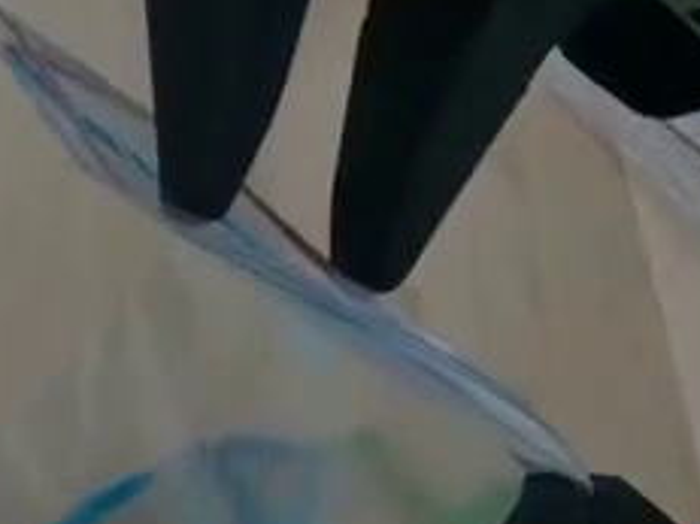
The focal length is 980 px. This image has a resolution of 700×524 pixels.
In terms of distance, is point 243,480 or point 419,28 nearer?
point 419,28

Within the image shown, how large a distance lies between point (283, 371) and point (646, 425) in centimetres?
11.3

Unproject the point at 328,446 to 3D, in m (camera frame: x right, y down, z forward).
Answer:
(-0.005, 0.050, 0.267)

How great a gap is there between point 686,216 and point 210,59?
0.897 ft

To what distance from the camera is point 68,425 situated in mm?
255

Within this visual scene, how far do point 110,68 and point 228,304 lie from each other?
0.095m

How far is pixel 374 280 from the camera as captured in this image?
0.128 meters

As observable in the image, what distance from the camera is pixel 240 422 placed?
265mm

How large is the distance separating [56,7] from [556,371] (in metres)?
0.201

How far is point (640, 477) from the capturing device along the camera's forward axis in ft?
0.920

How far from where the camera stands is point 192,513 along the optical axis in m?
0.247

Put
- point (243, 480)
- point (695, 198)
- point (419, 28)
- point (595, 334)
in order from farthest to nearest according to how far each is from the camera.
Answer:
point (695, 198)
point (595, 334)
point (243, 480)
point (419, 28)

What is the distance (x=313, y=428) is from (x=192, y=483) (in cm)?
3.6

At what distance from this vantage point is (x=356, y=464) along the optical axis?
0.264 metres

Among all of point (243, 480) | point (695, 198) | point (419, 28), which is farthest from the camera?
point (695, 198)

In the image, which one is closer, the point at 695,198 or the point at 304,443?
the point at 304,443

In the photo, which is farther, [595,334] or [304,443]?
[595,334]

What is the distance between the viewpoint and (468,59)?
13.4 cm

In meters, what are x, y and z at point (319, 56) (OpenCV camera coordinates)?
(-0.009, -0.072, 0.361)

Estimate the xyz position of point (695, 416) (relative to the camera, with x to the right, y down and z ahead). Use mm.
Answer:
(110, 49, 299)

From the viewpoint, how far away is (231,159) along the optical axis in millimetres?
118

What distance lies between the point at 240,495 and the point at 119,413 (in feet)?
0.123

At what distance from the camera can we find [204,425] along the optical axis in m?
0.263
